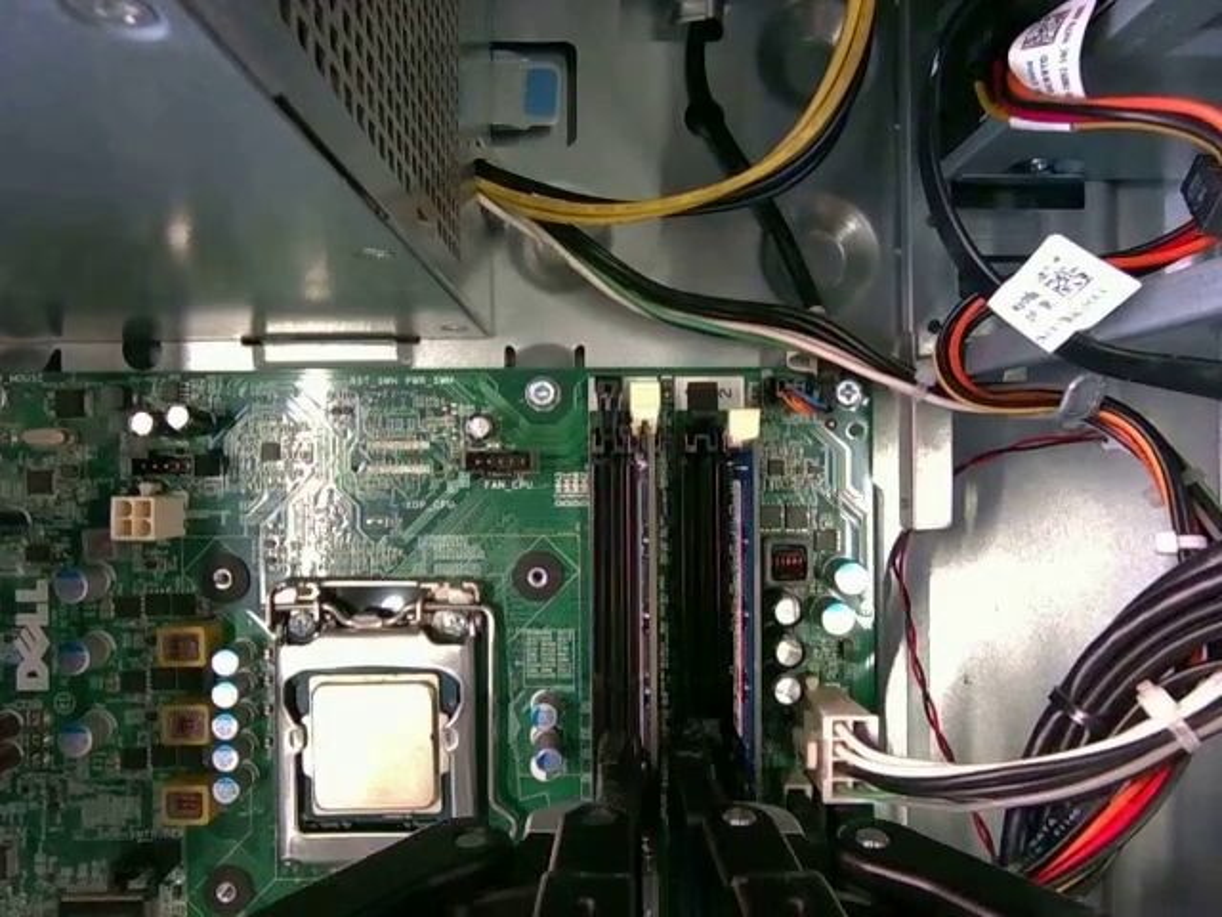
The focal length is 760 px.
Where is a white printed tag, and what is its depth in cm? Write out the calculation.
Position in the image: (1062, 291)
Edges: (1029, 260), (1095, 324)
Size in pixels = √((1095 − 1029)² + (324 − 260)²) = 92 px
True size ≈ 1.4 cm
Distance from the camera = focal length × true size ÷ size in pixels = 760 × 1.4 ÷ 92 = 11.6 cm
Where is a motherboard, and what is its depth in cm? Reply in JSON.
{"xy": [329, 612], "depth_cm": 17.6}
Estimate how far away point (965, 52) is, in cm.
15.0
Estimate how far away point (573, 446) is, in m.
0.180
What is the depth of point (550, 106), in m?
0.191
